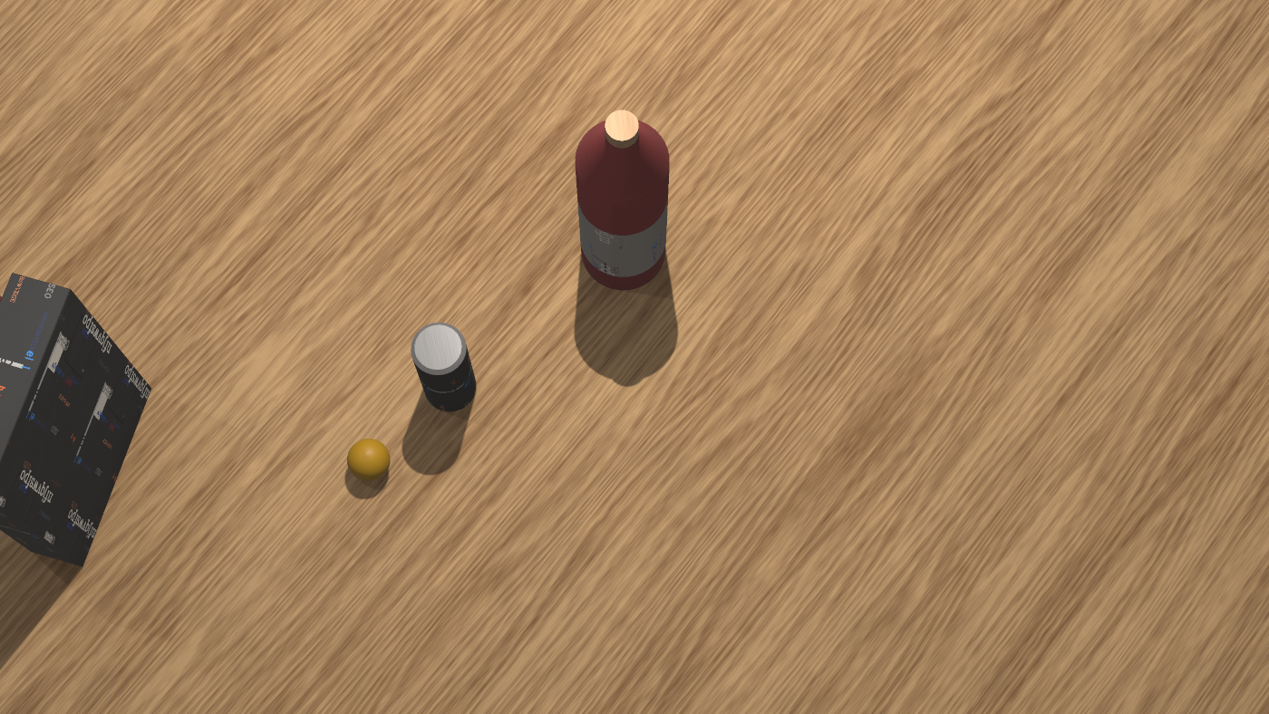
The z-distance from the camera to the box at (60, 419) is 1.74 metres.
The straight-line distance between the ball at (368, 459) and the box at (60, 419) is 0.30 metres.
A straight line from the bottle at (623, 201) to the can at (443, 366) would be 0.24 metres long.
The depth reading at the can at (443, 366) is 1.83 metres.
